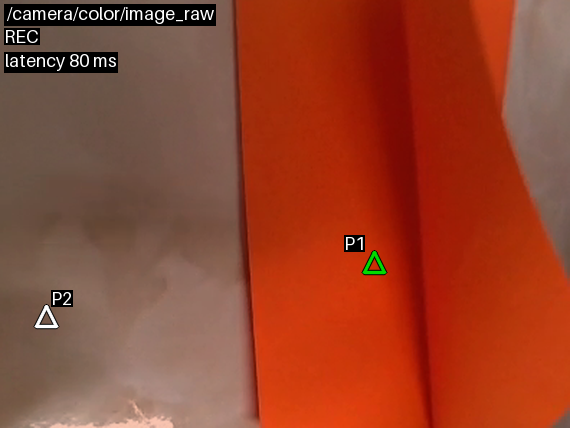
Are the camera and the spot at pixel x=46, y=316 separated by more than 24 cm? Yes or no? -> no
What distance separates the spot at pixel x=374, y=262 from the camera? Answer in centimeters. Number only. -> 15.1
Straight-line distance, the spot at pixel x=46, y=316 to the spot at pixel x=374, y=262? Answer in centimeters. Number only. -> 8.4
